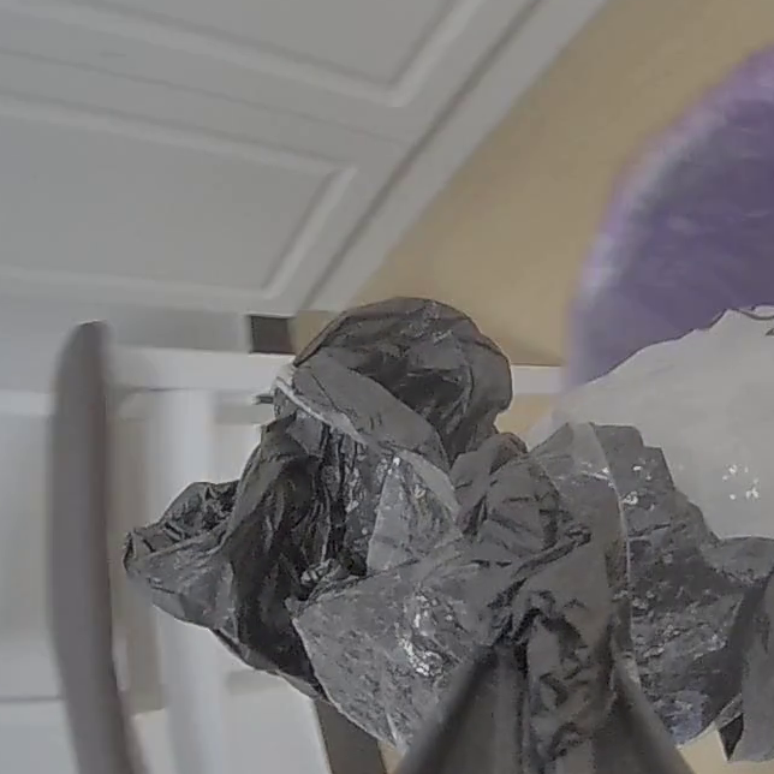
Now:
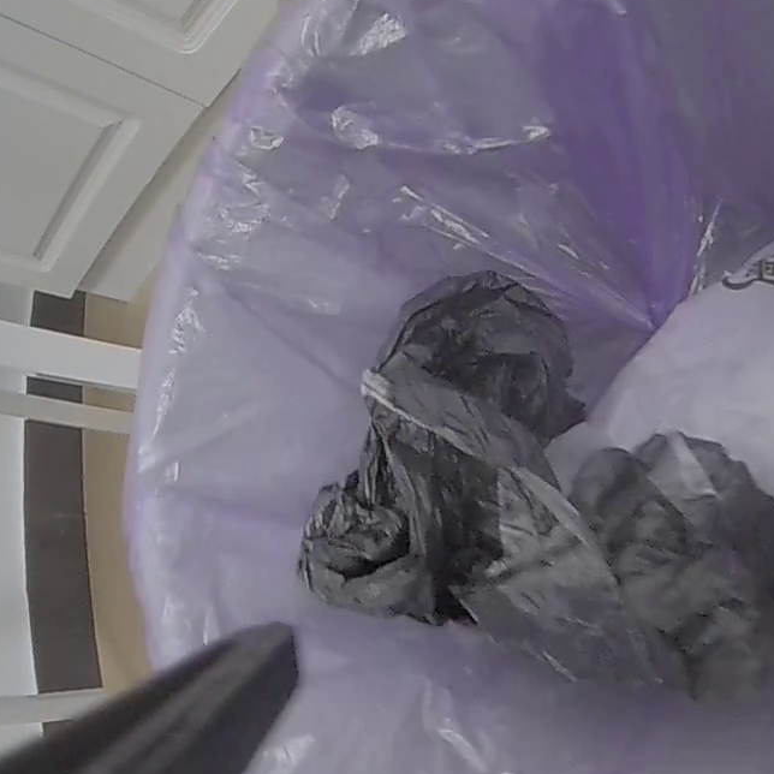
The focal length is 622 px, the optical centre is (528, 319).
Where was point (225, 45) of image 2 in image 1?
[428, 95]
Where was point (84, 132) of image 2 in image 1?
[310, 181]
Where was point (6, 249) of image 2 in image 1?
[238, 284]
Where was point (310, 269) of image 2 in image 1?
[652, 315]
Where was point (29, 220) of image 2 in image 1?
[260, 258]
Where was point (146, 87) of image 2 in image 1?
[362, 138]
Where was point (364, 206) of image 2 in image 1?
[684, 272]
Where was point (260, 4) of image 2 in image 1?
[456, 58]
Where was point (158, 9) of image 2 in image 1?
[370, 75]
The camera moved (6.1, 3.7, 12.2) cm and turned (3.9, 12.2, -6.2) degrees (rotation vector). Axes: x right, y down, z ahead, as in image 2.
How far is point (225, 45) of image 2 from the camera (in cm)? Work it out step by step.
In image 1: (428, 95)
Lens distortion: too large to triangulate
Estimated depth: about 52.2 cm
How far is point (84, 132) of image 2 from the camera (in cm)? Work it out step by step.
In image 1: (310, 181)
Lens distortion: too large to triangulate
Estimated depth: about 54.2 cm
